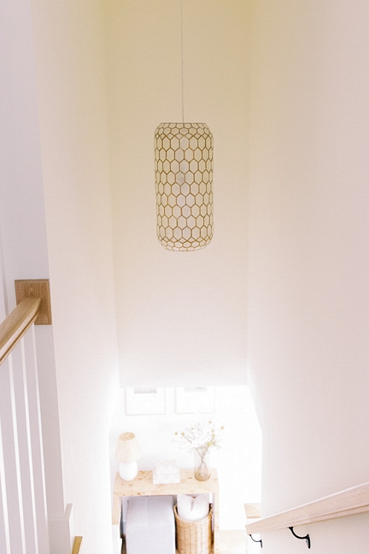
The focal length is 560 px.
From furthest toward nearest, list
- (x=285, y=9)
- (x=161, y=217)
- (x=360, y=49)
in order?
(x=161, y=217), (x=285, y=9), (x=360, y=49)

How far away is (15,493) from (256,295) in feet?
7.82

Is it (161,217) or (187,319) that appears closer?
(161,217)

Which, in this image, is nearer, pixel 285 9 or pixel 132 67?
pixel 285 9

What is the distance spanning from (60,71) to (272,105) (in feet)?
4.19

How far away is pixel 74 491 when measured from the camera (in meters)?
2.39

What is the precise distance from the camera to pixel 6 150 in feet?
5.82

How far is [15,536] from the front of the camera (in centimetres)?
166

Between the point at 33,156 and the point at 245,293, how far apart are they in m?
2.64

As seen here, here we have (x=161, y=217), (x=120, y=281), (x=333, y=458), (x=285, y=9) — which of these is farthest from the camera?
(x=120, y=281)

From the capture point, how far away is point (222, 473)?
6280 mm

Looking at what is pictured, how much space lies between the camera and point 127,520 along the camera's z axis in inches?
239

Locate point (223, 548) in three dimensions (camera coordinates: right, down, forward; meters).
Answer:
(0.42, 2.89, 6.11)

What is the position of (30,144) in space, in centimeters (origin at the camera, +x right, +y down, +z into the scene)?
(-49, -42, 177)

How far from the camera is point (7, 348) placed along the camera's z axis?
150cm

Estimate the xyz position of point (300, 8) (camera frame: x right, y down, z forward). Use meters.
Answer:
(0.47, -1.08, 2.24)

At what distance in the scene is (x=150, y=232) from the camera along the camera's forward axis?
13.3 ft

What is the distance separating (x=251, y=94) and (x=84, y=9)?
4.37 feet

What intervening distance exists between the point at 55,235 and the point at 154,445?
4.76 meters

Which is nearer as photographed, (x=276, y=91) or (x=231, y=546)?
(x=276, y=91)

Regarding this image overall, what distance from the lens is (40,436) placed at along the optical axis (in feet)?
6.29

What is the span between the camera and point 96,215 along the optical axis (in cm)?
318

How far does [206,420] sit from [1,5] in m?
5.26
